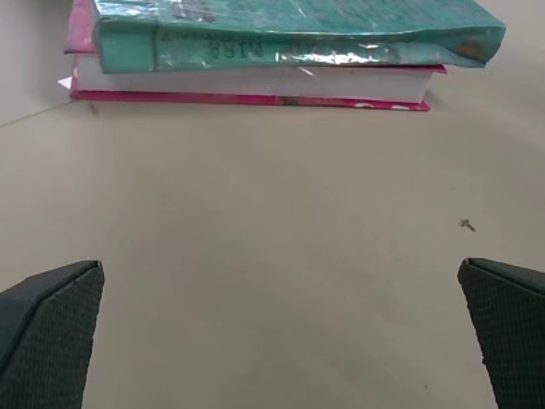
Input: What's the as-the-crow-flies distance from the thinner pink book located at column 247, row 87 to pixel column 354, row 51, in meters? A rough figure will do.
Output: 0.06 metres
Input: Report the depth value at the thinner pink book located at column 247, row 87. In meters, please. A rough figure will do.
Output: 0.29 metres
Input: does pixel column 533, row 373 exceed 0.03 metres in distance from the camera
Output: yes
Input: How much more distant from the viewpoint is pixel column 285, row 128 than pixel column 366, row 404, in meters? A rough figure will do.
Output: 0.14 metres
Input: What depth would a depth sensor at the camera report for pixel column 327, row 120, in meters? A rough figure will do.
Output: 0.30 metres
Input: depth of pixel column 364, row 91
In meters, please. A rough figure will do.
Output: 0.31 metres
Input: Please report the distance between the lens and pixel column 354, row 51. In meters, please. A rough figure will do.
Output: 0.30 metres
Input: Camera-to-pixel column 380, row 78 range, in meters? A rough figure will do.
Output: 0.31 metres
